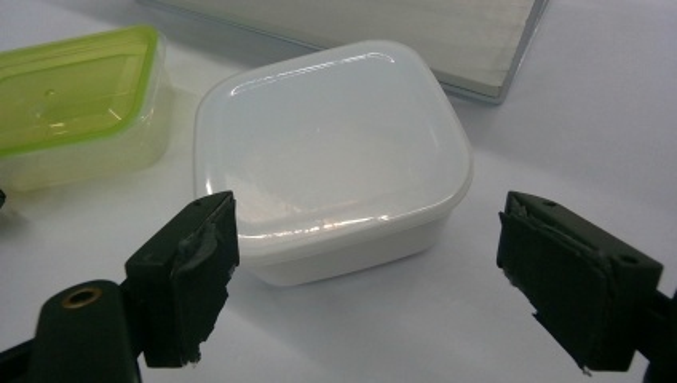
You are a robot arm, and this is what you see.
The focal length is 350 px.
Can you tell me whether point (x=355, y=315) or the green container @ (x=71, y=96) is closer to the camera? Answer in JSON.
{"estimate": "point (x=355, y=315)"}
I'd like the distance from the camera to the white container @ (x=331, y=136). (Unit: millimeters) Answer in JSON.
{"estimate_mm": 164}
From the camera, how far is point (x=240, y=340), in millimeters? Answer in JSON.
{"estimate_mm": 187}
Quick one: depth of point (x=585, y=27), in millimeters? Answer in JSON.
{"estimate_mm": 271}
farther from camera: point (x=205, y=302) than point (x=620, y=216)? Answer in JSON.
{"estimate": false}
